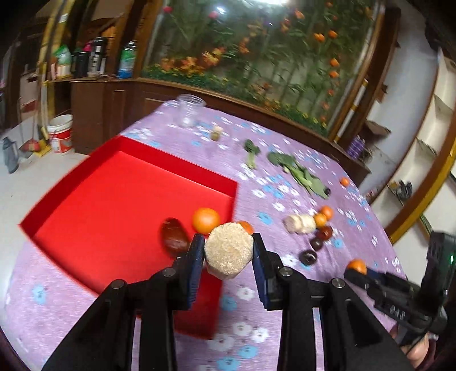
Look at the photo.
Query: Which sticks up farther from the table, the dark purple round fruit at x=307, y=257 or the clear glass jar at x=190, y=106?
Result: The clear glass jar is taller.
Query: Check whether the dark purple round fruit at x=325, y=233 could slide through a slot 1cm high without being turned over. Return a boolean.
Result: False
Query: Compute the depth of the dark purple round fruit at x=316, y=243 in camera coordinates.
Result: Roughly 26.3cm.
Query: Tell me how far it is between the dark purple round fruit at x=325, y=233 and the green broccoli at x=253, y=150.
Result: Around 29.4cm, point to point.
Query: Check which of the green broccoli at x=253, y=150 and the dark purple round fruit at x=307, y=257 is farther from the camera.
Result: That's the green broccoli.
